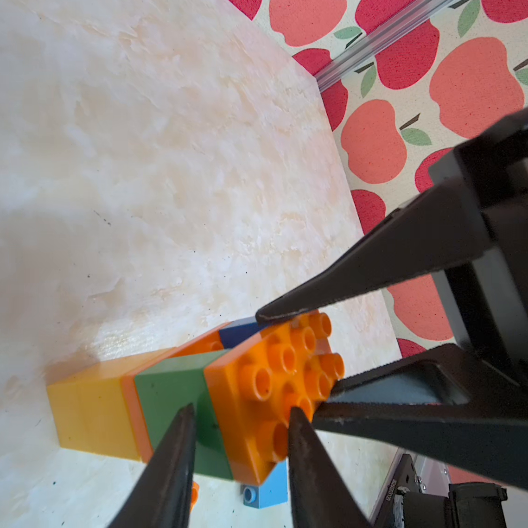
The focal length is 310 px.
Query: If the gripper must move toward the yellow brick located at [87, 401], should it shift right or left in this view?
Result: left
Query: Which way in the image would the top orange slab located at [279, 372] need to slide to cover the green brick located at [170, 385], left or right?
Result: left
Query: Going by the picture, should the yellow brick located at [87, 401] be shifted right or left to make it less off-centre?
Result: right
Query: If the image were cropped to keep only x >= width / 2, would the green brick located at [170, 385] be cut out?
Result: yes
